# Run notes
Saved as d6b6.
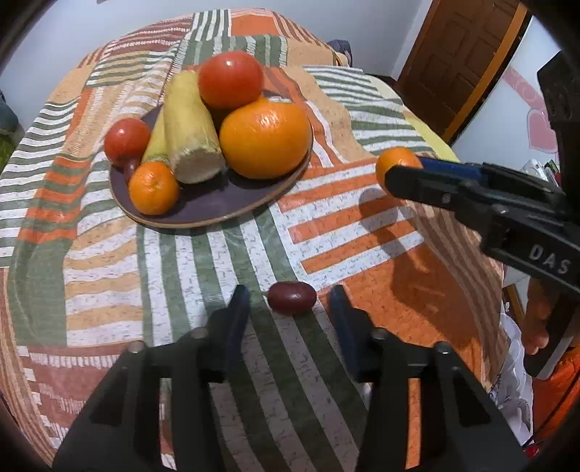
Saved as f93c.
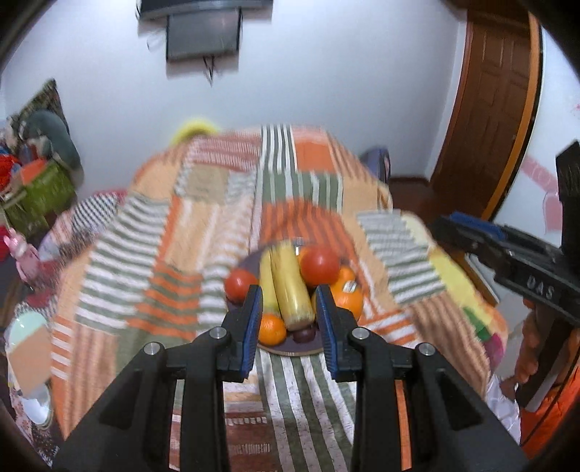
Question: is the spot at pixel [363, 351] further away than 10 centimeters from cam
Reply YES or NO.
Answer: NO

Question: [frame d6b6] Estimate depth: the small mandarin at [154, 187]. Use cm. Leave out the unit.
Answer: 12.0

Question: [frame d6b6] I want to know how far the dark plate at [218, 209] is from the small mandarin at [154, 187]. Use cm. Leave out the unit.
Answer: 4.7

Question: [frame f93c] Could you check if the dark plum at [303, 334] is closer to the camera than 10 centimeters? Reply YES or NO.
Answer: NO

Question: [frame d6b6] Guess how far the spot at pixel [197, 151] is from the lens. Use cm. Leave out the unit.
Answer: 12.2

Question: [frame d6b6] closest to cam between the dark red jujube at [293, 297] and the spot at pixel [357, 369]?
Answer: spot at pixel [357, 369]

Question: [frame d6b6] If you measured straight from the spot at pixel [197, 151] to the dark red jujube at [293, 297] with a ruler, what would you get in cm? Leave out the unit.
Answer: 10.4

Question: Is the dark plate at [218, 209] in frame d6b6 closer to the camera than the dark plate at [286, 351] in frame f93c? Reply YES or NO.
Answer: YES

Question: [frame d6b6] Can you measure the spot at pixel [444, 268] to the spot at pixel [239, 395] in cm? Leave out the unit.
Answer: 17.7

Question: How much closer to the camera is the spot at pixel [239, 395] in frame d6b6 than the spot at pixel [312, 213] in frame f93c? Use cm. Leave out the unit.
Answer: 38.3

